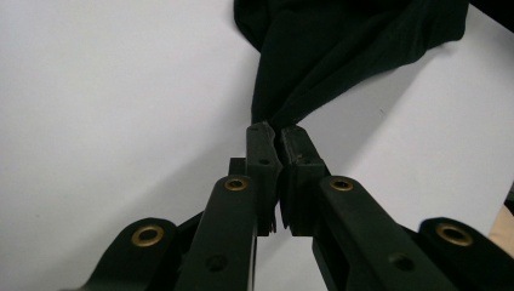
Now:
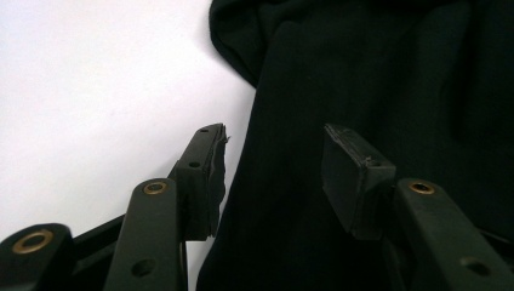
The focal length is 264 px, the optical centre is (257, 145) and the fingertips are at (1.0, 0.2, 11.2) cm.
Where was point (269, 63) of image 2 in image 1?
[271, 35]
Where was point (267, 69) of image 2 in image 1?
[269, 43]
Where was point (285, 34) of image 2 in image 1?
[284, 19]
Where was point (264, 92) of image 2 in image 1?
[266, 63]
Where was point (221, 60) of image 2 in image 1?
[239, 32]
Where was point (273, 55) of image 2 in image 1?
[274, 30]
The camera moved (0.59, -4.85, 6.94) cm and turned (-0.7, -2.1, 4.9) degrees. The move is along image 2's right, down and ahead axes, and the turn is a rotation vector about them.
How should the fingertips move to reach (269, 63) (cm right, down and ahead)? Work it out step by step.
In image 1: (271, 35)
Lens distortion: small
Without the rotation = (271, 35) rotated by (0.7, 2.1, -4.9) degrees = (271, 30)
Parallax in y = 30 − 63 = -33 px
Pixels from centre = 30 − 145 = -115 px
Depth = (focal length × move down − pixels from centre × move ahead) / parallax = (264 × (-4.85) − (-115) × 6.94) / (-33) = (-1280.4 − (-798.1)) / (-33) = -482.3 / (-33) = 14.6 cm
Right of the camera = (x − centre x) × depth / focal length = (269 − 257) × 14.6 / 264 = 0.7 cm
Down from the camera = (y − centre y) × depth / focal length = (63 − 145) × 14.6 / 264 = -4.5 cm
Offset = (right, down, depth) − fingertips = (0.7, -4.5, 14.6) − (1.0, 0.2, 11.2) = (-0.3, -4.7, 3.4) cm
Between the fingers? no
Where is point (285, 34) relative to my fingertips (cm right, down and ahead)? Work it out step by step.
In image 1: (284, 19)
Lens distortion: small
Without the rotation = (284, 19) rotated by (0.7, 2.1, -4.9) degrees = (283, 12)
Parallax in y = 12 − 34 = -22 px
Pixels from centre = 12 − 145 = -133 px
Depth = (focal length × move down − pixels from centre × move ahead) / parallax = (264 × (-4.85) − (-133) × 6.94) / (-22) = (-1280.4 − (-923.02)) / (-22) = -357.38 / (-22) = 16.2 cm
Right of the camera = (x − centre x) × depth / focal length = (285 − 257) × 16.2 / 264 = 1.7 cm
Down from the camera = (y − centre y) × depth / focal length = (34 − 145) × 16.2 / 264 = -6.8 cm
Offset = (right, down, depth) − fingertips = (1.7, -6.8, 16.2) − (1.0, 0.2, 11.2) = (0.7, -7.0, 5.0) cm
Between the fingers? no
